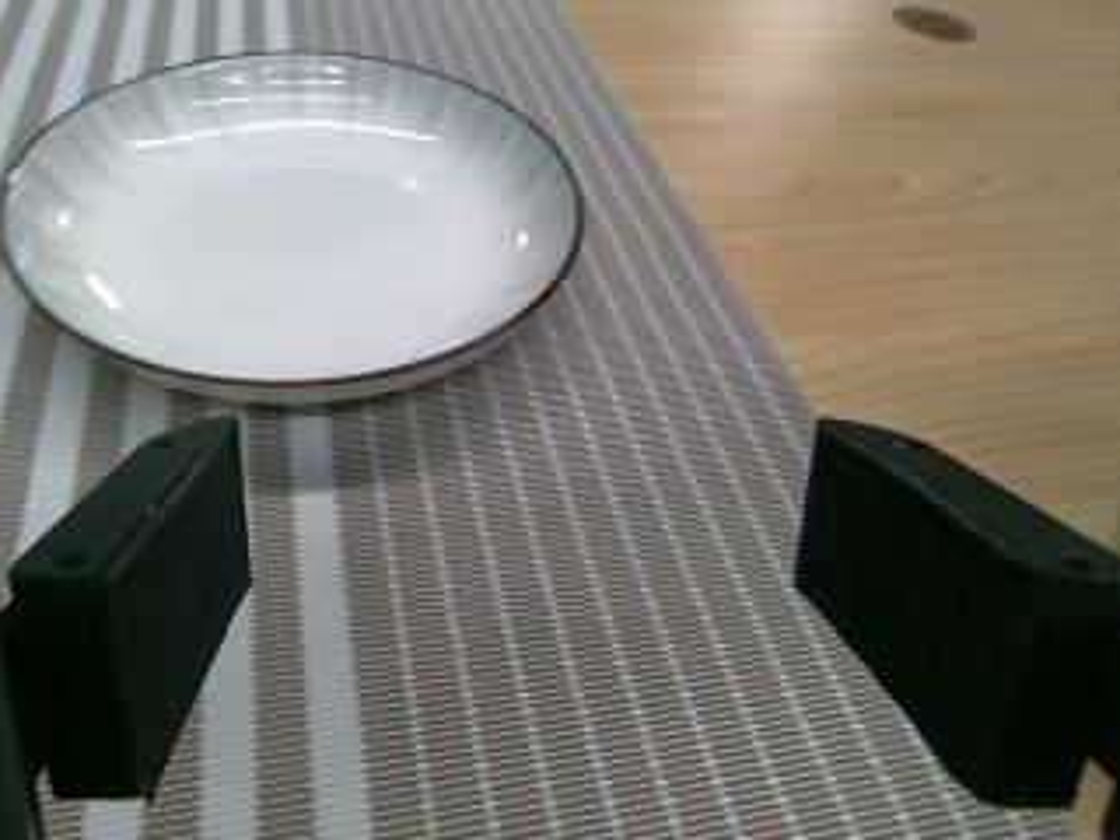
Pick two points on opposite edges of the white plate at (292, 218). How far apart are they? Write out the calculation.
Actual span: about 17.2 cm
Edge pixels: (1, 227), (579, 227)
Span in the image = 579 - 1 = 578 px
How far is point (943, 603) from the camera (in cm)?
6.9
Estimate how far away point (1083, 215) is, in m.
0.334
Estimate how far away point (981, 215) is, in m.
0.326
